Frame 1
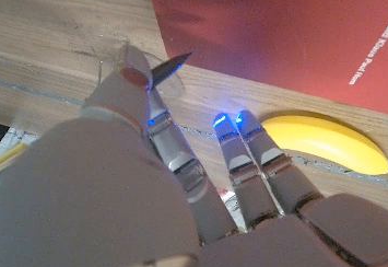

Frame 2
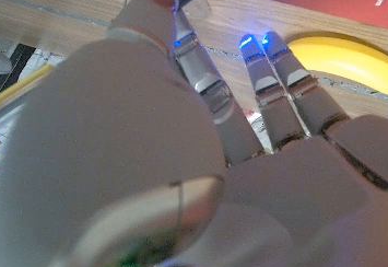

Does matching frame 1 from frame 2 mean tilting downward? No.
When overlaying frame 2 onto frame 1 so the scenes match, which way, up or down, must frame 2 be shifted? Down.
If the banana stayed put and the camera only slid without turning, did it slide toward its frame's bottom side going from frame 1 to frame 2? Yes.
